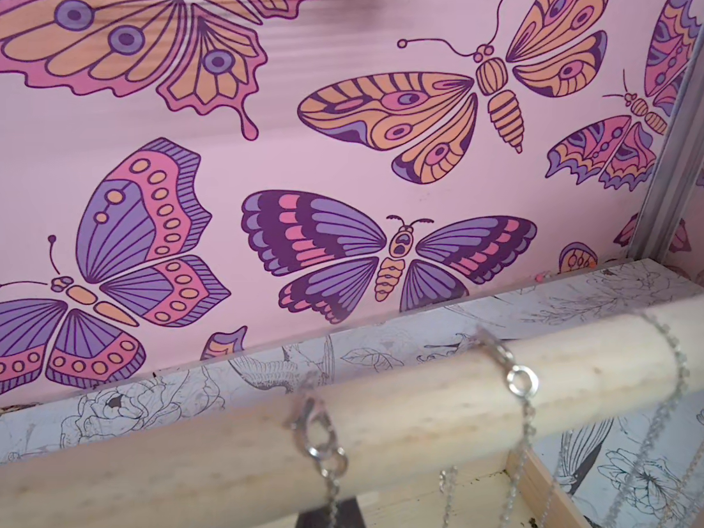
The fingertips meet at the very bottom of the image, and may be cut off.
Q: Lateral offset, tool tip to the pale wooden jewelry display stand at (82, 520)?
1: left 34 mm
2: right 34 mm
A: 1
